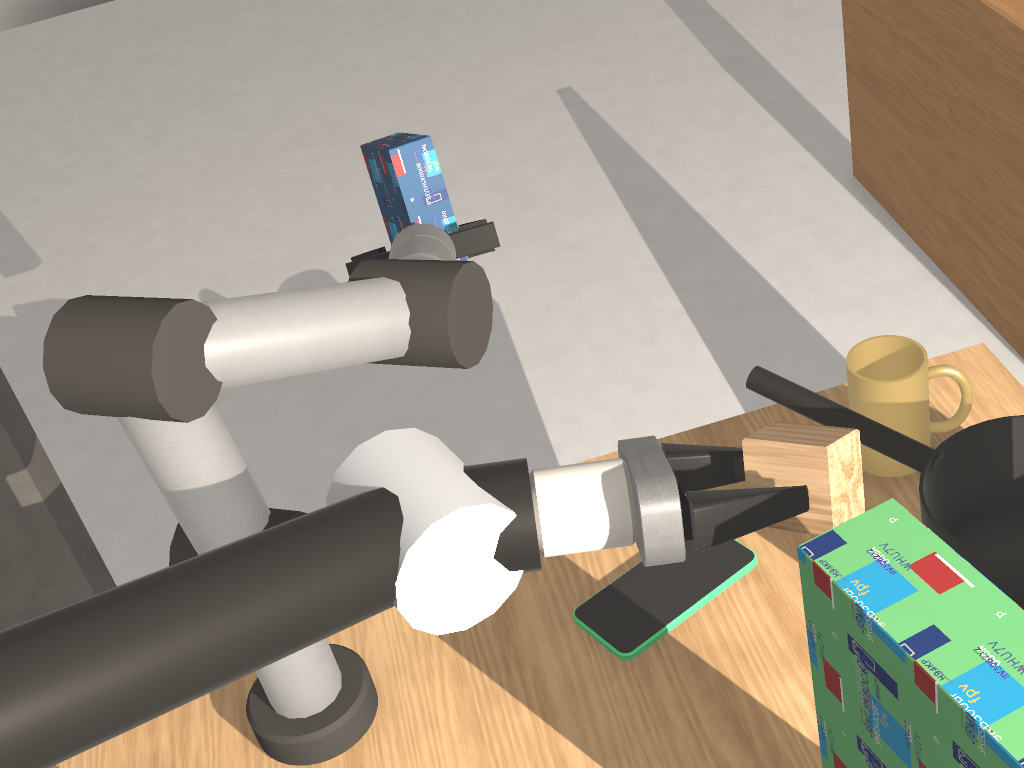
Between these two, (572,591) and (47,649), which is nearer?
(47,649)

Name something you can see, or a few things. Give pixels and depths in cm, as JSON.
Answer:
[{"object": "mug", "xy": [899, 395], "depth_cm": 116.3}]

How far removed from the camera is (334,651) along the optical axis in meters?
1.140

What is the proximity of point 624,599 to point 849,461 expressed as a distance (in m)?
0.340

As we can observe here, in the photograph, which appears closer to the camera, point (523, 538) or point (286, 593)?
point (286, 593)

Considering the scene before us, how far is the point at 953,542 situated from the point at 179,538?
0.568 metres

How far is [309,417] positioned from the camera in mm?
2713

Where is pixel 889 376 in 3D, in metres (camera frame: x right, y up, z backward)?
(0.336, 0.007, -1.230)

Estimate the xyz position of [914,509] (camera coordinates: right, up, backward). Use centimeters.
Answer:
(34.4, -10.7, -118.1)

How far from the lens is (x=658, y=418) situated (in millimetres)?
2488

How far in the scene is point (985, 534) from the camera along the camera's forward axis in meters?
1.136

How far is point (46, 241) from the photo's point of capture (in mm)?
3579

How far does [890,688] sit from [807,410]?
1.467ft

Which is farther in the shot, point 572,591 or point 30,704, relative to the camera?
point 572,591

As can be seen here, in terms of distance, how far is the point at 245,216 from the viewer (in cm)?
345.8

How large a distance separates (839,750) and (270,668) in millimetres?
442

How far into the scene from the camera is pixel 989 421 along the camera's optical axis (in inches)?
43.64

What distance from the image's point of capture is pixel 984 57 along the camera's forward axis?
2.214 m
